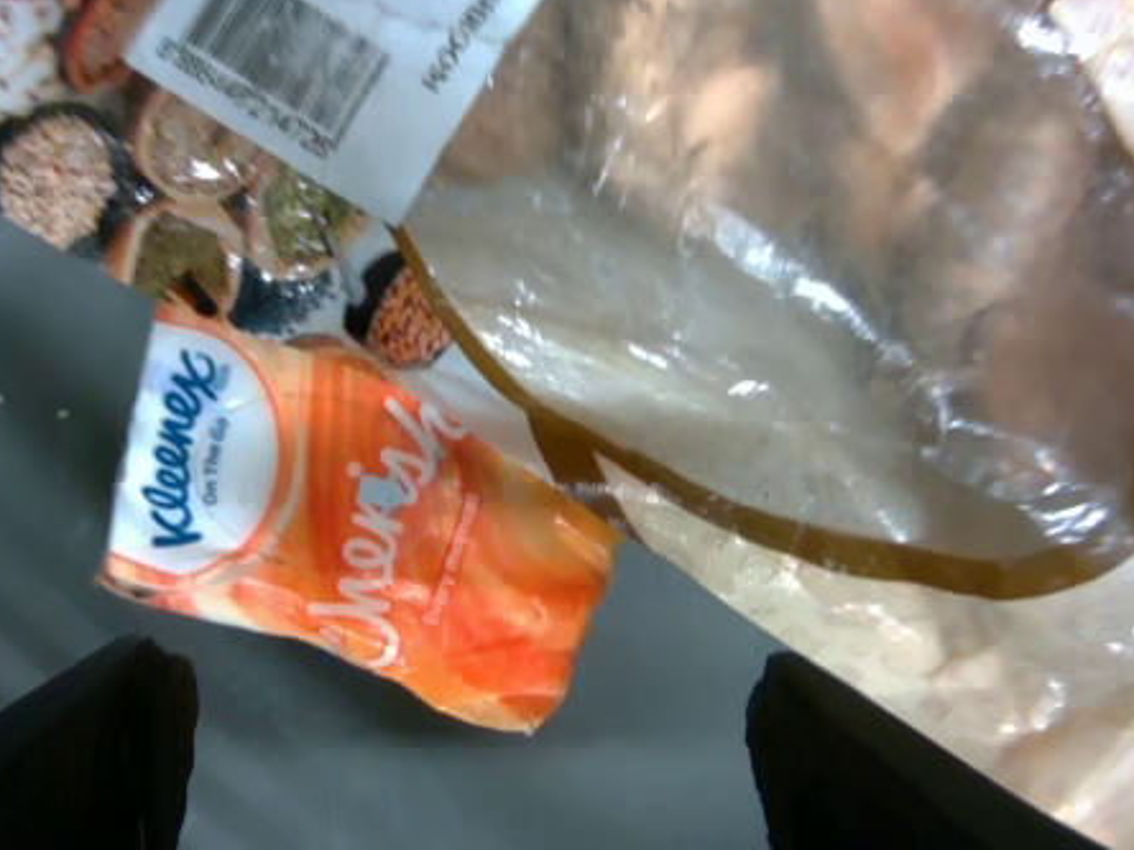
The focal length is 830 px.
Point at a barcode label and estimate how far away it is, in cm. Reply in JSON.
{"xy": [261, 31], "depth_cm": 9.7}
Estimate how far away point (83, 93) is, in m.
0.105
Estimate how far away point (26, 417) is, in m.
0.149
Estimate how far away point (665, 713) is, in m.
0.148
